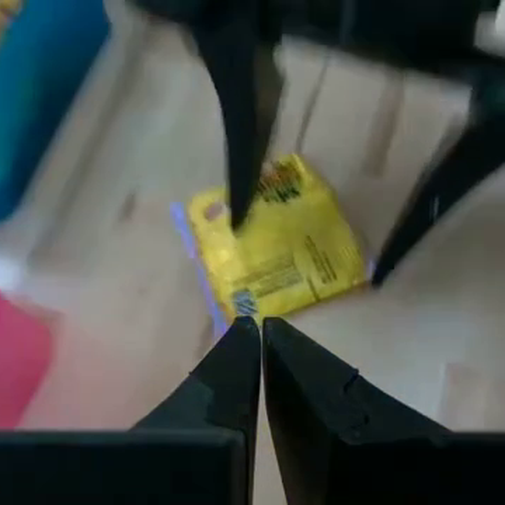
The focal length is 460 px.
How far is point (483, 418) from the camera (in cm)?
17.0
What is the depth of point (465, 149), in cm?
14.5
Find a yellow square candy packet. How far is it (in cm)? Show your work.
Position in the image: (281, 265)
Endpoints: (201, 268), (341, 214)
Size in pixels = sqrt((341 - 201)^2 + (268 - 214)^2) = 150 px
Physical size ≈ 7.0 cm
Depth = focal length * physical size / size in pixels = 460 * 7.0 / 150 = 21.5 cm
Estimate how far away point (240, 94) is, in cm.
16.8
